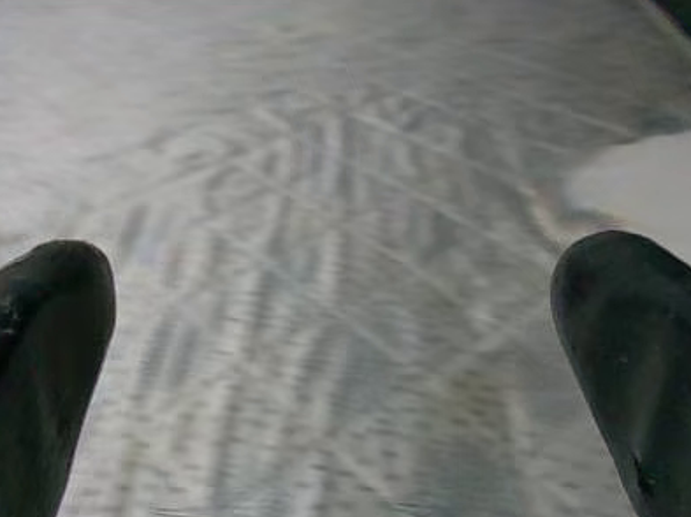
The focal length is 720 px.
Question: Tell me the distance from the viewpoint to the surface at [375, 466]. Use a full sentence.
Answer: From the viewpoint of this photo, the surface at [375, 466] is 48.6 centimeters away.

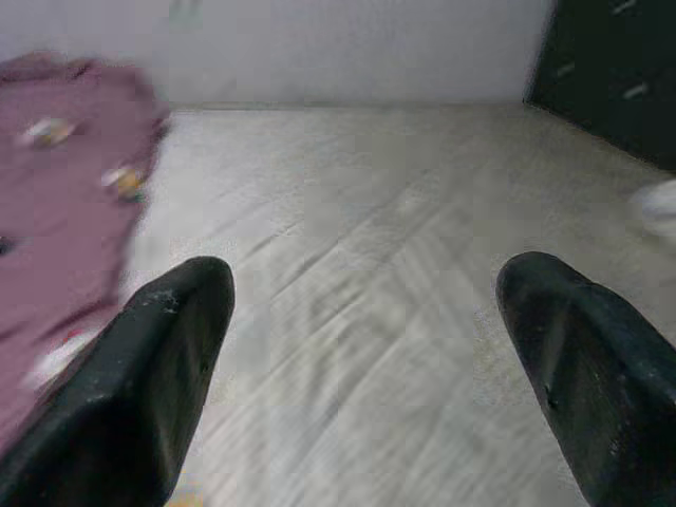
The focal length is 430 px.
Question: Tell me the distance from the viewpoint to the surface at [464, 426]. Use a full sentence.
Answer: From the viewpoint of this photo, the surface at [464, 426] is 45.9 centimeters away.

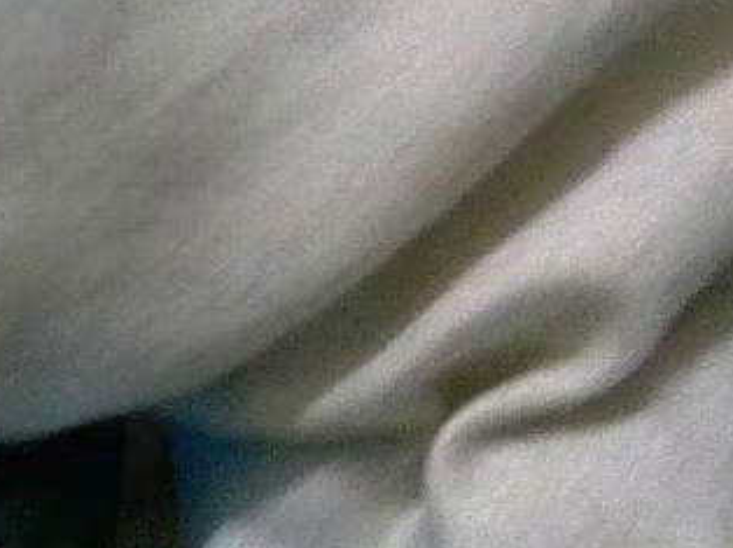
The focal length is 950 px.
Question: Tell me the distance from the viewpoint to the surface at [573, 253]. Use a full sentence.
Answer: From the viewpoint of this photo, the surface at [573, 253] is 5.7 centimeters away.

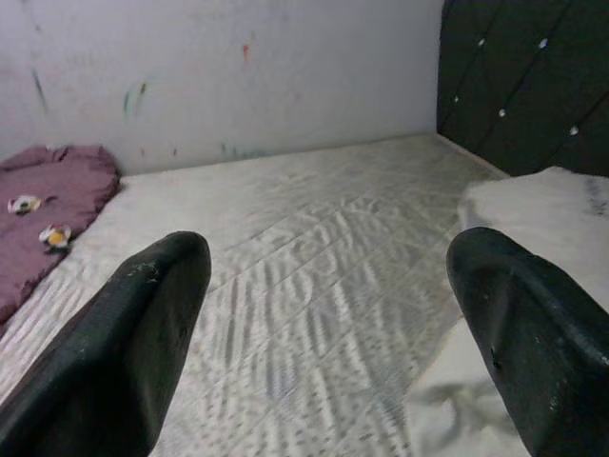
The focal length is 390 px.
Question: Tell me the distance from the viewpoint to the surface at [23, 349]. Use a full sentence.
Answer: From the viewpoint of this photo, the surface at [23, 349] is 67.3 centimeters away.

